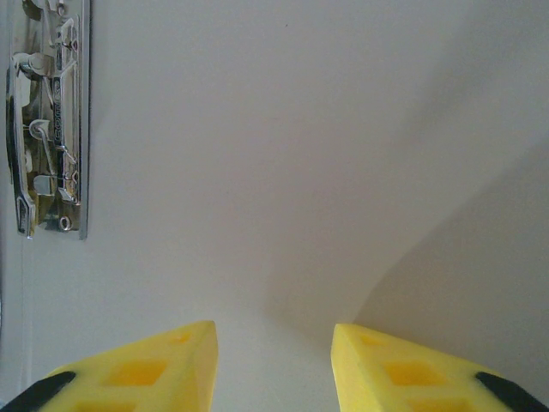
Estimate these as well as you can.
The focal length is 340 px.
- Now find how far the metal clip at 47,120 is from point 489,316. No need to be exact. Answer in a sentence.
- In the real scene, point 489,316 and the metal clip at 47,120 are separated by 159 mm, point to point.
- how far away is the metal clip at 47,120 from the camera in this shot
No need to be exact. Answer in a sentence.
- The camera is separated from the metal clip at 47,120 by 130 mm.
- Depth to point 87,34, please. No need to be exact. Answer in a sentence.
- Point 87,34 sits 126 mm from the camera.
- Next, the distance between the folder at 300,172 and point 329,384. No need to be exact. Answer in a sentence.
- The 3D distance between the folder at 300,172 and point 329,384 comes to 61 mm.
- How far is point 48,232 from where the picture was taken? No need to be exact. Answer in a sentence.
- Relative to the camera, point 48,232 sits at a depth of 151 mm.
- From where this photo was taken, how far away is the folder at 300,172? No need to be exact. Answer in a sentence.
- Relative to the camera, the folder at 300,172 sits at a depth of 94 mm.
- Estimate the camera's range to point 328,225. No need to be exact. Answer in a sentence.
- Looking through the camera, point 328,225 is about 92 mm away.
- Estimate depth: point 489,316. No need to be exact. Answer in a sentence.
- The scene depth at point 489,316 is 77 mm.
